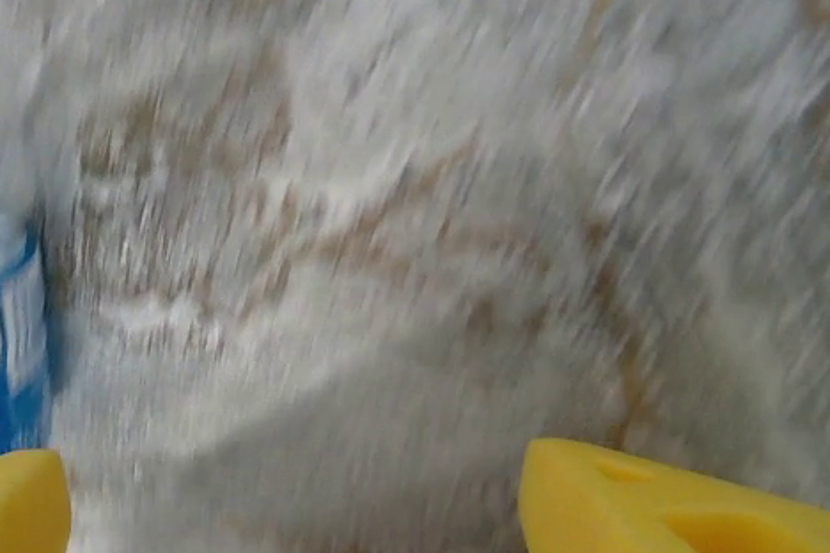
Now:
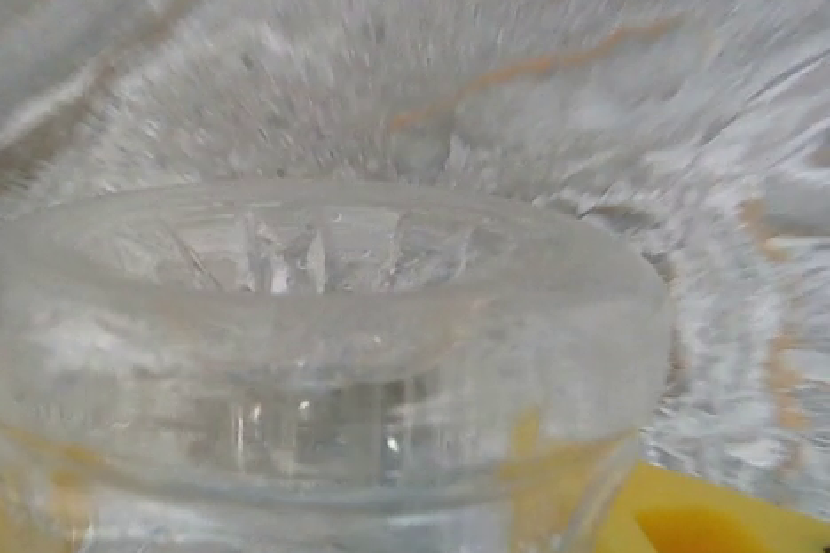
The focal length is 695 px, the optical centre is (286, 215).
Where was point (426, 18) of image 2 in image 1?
out of view
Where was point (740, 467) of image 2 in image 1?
[743, 126]
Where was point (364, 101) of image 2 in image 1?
out of view
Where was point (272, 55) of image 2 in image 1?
out of view
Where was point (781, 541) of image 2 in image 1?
on the gripper
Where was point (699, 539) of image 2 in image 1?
on the gripper
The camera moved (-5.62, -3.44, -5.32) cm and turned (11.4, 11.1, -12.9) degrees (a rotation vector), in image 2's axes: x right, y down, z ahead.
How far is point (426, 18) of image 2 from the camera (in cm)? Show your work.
Same point in image 1: out of view, so can't triangulate
Depth ≈ 16.5 cm
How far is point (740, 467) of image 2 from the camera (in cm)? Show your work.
Same point in image 1: (743, 126)
Lens distortion: small
With the camera's turn undone = (743, 126) rotated by (-11.4, -11.1, 12.9) degrees = (566, 347)
Disparity in x = 566 - 740 = -174 px
Pixels from centre = 566 - 286 = 280 px
Depth = (focal length · move right - pixels from centre · move ahead) / disparity = (695 · (-5.62) - 280 · (-5.32)) / (-174) = (-3905.9 - (-1489.6)) / (-174) = -2416.3 / (-174) = 13.9 cm
